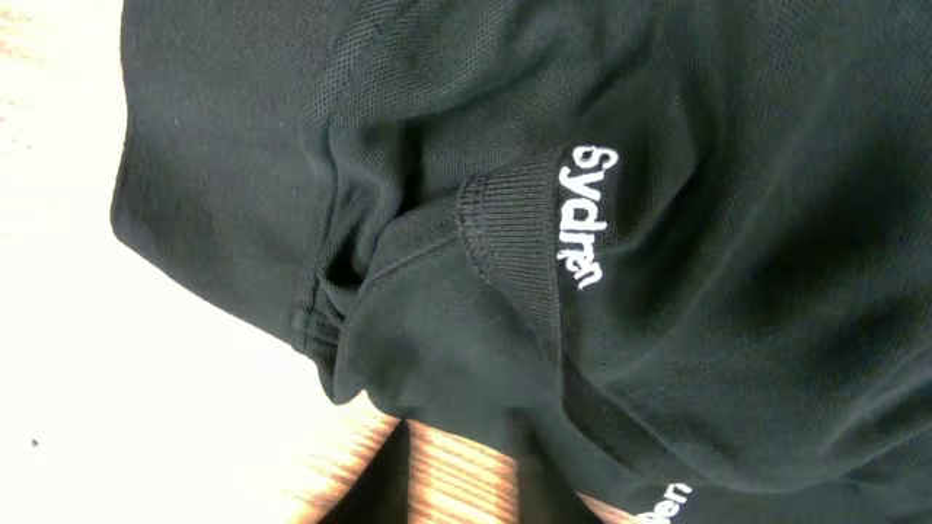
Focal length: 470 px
please estimate depth for the dark fabric at pixel <561, 208>
I need it in centimetres. A rough figure will do.

11 centimeters

The dark fabric at pixel <561, 208> is the target. How far do I shift sideways and vertically to align? I need it in centimetres. A rough figure will do.

right 2 centimeters, then up 4 centimeters

